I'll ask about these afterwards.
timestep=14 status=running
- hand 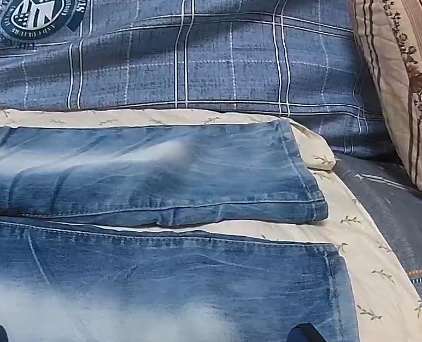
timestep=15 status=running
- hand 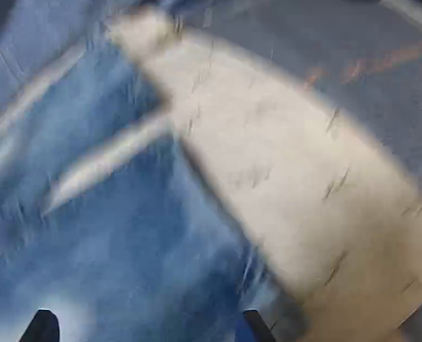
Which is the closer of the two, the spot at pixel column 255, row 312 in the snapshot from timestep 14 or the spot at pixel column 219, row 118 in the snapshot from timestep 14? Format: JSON {"estimate": "spot at pixel column 255, row 312 in the snapshot from timestep 14"}
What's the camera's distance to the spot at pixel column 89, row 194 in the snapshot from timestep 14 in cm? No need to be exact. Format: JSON {"estimate_cm": 27}
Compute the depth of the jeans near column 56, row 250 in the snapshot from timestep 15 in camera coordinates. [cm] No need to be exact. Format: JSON {"estimate_cm": 21}
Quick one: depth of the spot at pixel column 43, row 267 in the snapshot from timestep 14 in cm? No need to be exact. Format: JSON {"estimate_cm": 22}
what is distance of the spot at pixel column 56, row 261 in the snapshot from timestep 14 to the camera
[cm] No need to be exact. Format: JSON {"estimate_cm": 23}
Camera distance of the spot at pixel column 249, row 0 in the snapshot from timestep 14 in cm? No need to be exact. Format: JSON {"estimate_cm": 47}
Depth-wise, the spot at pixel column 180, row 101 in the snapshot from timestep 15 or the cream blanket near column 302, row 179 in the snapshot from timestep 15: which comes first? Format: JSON {"estimate": "cream blanket near column 302, row 179 in the snapshot from timestep 15"}
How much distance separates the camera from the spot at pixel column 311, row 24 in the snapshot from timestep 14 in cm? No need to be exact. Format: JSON {"estimate_cm": 51}
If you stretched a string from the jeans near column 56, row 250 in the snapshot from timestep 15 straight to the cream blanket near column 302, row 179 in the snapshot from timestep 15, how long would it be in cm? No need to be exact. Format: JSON {"estimate_cm": 17}
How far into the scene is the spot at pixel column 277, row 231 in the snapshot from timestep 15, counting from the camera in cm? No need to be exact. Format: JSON {"estimate_cm": 18}
